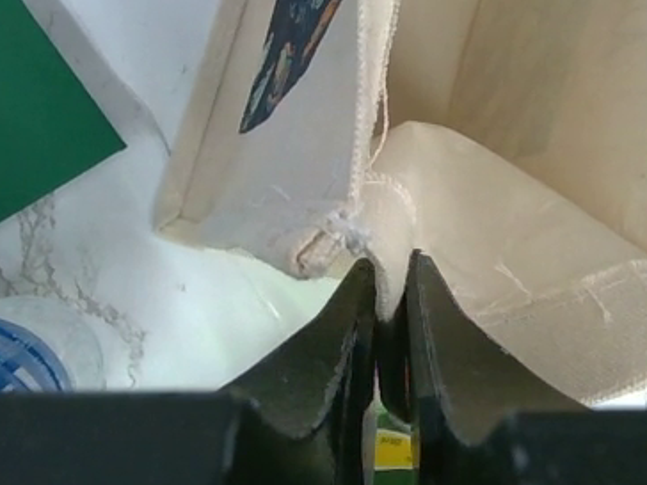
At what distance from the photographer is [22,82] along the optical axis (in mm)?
280

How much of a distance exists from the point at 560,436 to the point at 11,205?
0.904 feet

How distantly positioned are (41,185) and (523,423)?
0.273m

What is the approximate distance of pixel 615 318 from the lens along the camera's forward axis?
0.153 meters

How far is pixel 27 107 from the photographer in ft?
0.917

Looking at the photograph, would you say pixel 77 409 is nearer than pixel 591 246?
Yes

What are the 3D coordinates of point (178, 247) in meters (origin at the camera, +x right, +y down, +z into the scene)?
(-0.067, 0.002, 0.339)

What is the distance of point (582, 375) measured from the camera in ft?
0.479

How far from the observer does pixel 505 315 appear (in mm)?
168

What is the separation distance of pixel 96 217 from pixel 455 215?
0.194m

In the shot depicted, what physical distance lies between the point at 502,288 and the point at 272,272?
0.608 ft

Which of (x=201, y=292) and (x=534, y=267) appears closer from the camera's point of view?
(x=534, y=267)

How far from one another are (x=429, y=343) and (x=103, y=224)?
0.264 metres

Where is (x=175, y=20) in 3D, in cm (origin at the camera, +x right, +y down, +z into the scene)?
(-7.2, -10.8, 33.9)

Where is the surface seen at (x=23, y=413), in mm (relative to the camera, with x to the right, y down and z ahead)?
(-15, 9, 37)

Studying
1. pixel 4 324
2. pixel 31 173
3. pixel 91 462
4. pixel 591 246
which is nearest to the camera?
pixel 91 462

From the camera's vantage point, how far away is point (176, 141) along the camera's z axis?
0.337 metres

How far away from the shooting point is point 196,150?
0.339 meters

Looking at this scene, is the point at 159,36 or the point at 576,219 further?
the point at 159,36

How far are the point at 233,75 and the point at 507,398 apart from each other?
0.910 feet

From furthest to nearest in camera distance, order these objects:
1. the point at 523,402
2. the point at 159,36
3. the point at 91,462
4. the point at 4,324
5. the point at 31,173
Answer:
the point at 159,36 > the point at 31,173 > the point at 4,324 > the point at 523,402 > the point at 91,462

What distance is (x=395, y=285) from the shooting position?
12.8 cm

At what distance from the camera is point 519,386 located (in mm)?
80
